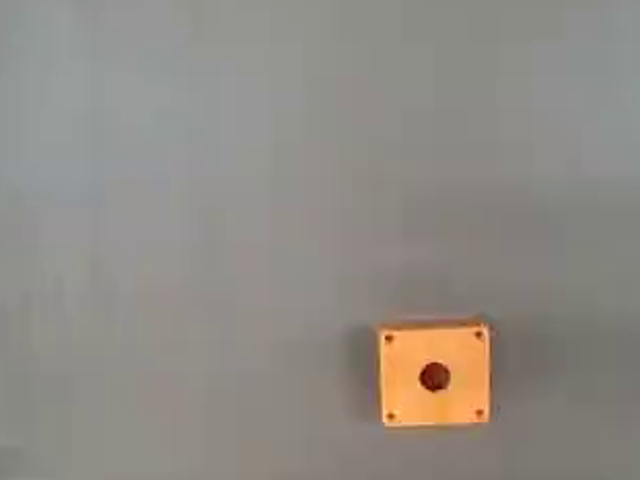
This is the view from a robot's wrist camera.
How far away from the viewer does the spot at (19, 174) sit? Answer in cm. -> 58.2
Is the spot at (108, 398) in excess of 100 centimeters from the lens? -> no
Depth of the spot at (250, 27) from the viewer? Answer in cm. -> 57.6
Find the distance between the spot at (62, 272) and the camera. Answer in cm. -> 58.9
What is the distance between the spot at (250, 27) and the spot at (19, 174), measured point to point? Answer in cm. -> 19.7
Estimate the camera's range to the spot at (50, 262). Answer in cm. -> 58.9
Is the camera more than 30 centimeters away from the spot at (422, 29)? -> yes
